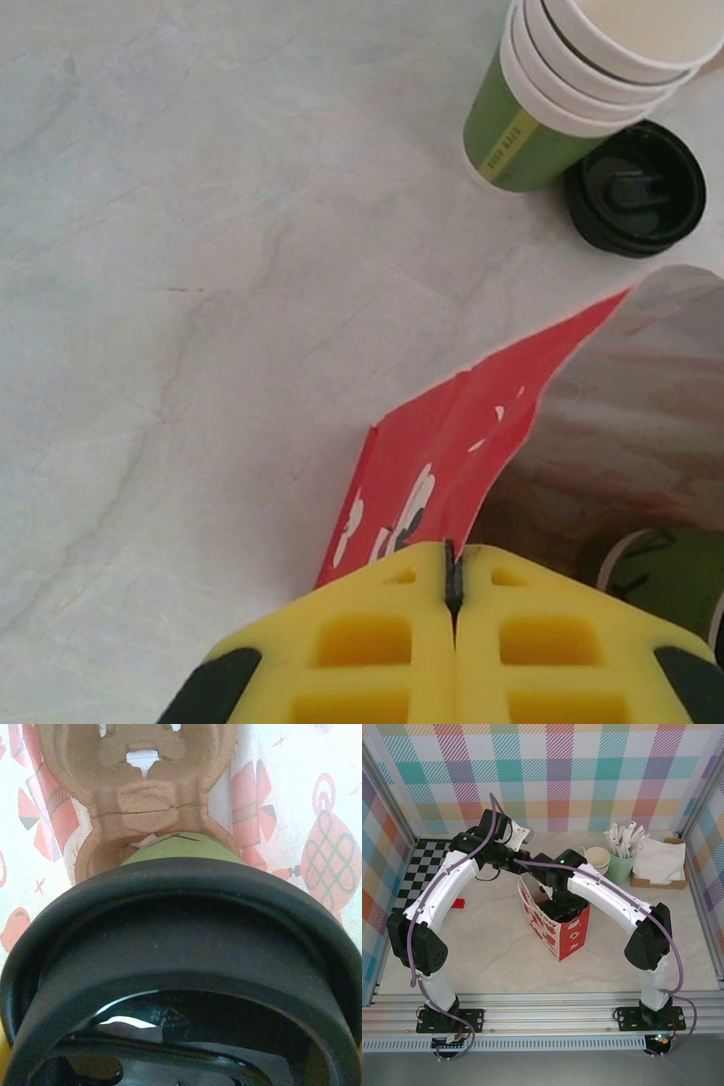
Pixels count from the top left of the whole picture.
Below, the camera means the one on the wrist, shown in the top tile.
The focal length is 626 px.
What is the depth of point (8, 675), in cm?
27.0
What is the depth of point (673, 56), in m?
0.25
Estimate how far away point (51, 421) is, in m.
0.30
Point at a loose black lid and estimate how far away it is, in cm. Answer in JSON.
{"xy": [635, 188], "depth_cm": 40.4}
